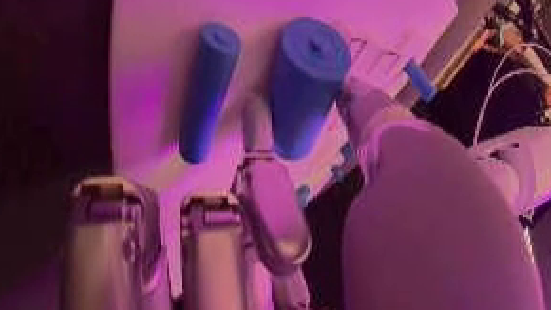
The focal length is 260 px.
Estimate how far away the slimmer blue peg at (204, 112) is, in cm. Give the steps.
Physical span ≈ 4.9 cm
Opposite edges: (193, 164), (223, 25)
Span in the image = √((223 - 193)² + (164 - 25)²) = 142 px
Distance from the camera = focal length · physical span / span in the image = 260 · 4.9 / 142 = 9.0 cm
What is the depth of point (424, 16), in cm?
22.3
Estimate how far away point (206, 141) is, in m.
0.098
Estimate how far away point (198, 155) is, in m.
0.101
